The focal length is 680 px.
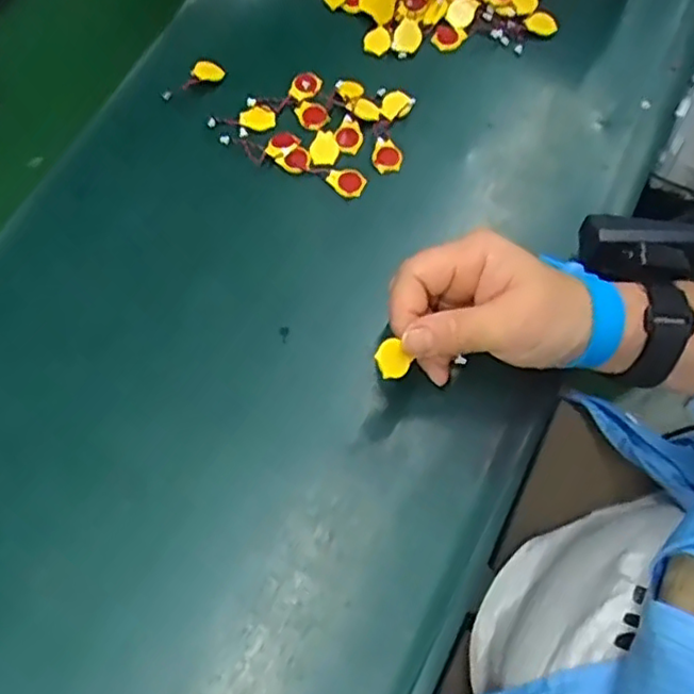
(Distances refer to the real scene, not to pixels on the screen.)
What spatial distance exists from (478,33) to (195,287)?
0.960 feet

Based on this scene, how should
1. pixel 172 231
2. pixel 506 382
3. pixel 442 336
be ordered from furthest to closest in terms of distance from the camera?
pixel 172 231
pixel 506 382
pixel 442 336

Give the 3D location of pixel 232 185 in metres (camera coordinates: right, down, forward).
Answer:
(-0.076, -0.107, 0.456)

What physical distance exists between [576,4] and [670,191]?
214 mm

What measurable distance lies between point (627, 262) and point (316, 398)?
0.192 metres

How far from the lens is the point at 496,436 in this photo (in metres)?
0.389

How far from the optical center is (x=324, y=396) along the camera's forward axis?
39.9 centimetres

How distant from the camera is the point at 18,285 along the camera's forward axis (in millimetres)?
426

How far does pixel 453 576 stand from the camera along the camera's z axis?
1.207 feet

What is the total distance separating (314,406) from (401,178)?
0.567 ft

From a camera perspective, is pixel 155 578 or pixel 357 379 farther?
pixel 357 379

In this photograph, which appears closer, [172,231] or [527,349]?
[527,349]

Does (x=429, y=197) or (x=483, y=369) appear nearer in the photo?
(x=483, y=369)

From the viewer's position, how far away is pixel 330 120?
0.477m

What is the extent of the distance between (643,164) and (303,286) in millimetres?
262

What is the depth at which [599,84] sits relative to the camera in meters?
0.490

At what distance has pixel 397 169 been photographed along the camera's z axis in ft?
1.526

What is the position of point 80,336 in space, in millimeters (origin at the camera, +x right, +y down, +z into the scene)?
(-160, -6, 411)

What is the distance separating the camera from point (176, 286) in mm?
428

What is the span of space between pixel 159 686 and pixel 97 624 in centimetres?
4.4

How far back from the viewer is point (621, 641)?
1.262 feet

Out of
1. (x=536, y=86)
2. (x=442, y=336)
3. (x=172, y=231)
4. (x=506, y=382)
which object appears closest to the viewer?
(x=442, y=336)

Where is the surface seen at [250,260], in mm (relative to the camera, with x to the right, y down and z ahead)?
(-62, -55, 438)
